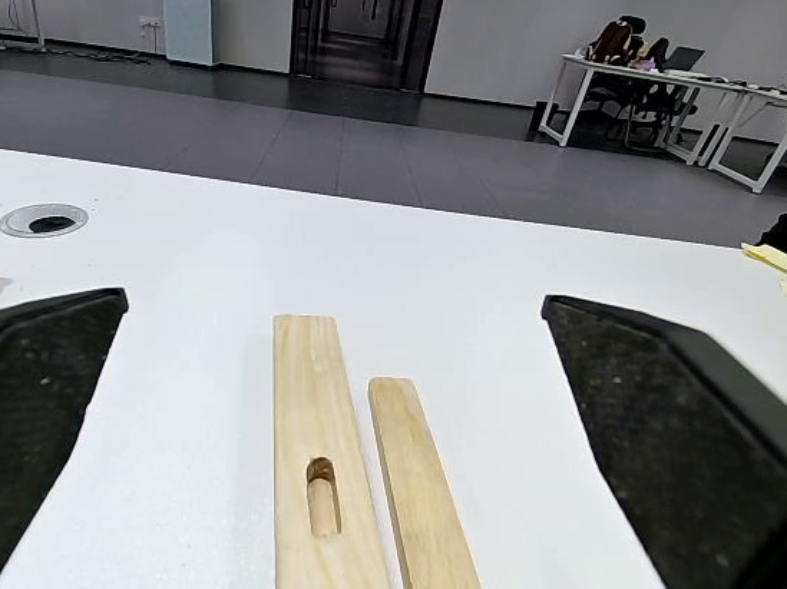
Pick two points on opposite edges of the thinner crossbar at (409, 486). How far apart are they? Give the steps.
Real span: about 2.6 cm
Edges: (386, 493), (445, 478)
Span in the image = sqrt((445 - 386)^2 + (493 - 478)^2) = 61 px
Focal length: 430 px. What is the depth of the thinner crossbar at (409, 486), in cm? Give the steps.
Depth = focal length * real span / span in the image = 430 * 2.6 / 61 = 18.3 cm
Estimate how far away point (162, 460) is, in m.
0.18
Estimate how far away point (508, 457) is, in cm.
20.6
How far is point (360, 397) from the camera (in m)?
0.23
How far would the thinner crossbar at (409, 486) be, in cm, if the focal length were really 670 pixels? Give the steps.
Depth = focal length * real span / span in the image = 670 * 2.6 / 61 = 28.6 cm
